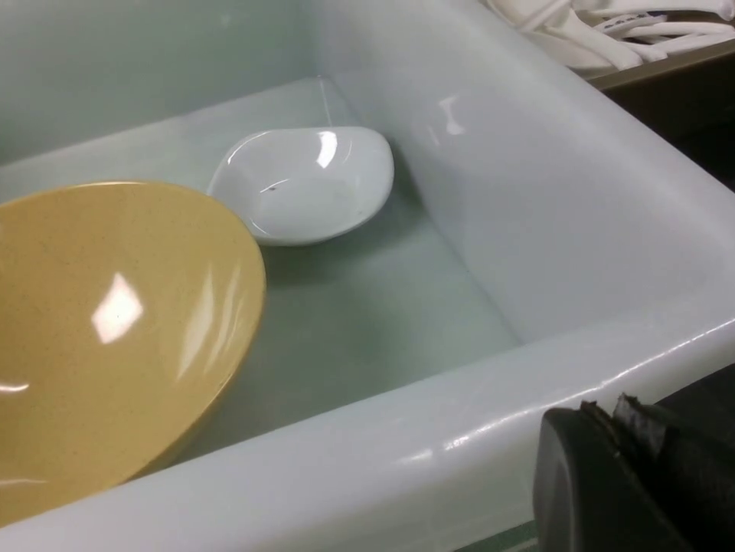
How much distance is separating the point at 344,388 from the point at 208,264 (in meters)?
0.102

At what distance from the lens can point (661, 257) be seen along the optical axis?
0.268m

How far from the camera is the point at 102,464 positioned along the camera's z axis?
35.1cm

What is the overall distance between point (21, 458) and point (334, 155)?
0.922 ft

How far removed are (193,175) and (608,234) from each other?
0.353 meters

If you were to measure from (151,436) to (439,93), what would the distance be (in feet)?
0.828

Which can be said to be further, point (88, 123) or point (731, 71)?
point (88, 123)

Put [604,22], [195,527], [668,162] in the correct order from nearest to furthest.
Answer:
[195,527], [668,162], [604,22]

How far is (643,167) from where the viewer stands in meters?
0.274

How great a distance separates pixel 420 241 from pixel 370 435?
0.932 ft

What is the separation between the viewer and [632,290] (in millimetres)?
290

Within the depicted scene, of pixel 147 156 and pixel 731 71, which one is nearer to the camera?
pixel 731 71

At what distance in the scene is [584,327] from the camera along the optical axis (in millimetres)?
217

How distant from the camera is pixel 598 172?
0.292m

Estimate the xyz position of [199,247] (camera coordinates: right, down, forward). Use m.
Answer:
(-0.092, -0.016, 0.376)

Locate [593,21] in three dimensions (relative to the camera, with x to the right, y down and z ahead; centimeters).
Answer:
(17.1, -19.2, 53.6)

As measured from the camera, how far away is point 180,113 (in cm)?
61.2

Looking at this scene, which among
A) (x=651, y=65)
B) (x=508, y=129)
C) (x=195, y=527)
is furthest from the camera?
(x=651, y=65)

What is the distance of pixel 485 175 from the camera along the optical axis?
38.5 cm

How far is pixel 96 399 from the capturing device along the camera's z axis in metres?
0.378

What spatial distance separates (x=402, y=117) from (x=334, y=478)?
33.5cm

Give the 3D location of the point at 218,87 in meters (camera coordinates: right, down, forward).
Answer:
(-0.132, -0.166, 0.610)

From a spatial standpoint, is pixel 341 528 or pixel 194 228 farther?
pixel 194 228
